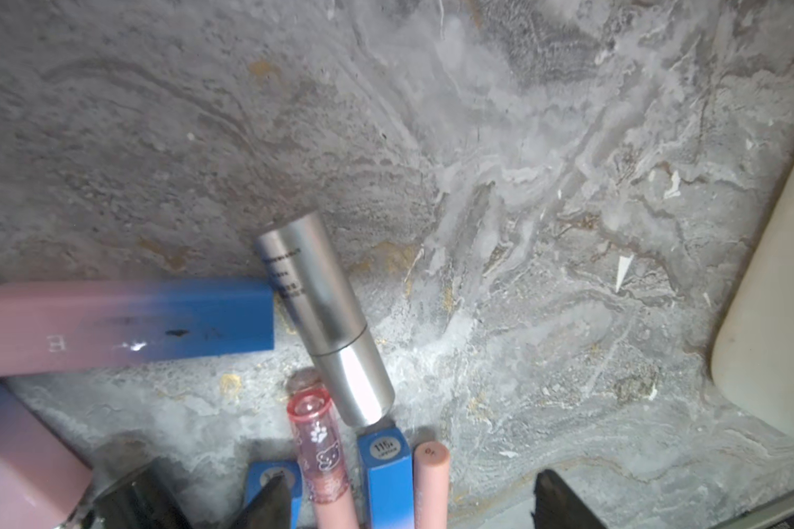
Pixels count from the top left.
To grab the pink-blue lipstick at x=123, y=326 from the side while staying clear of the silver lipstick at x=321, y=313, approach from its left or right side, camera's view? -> Left.
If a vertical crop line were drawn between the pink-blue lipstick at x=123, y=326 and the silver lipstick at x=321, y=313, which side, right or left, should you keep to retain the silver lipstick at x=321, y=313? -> Right.
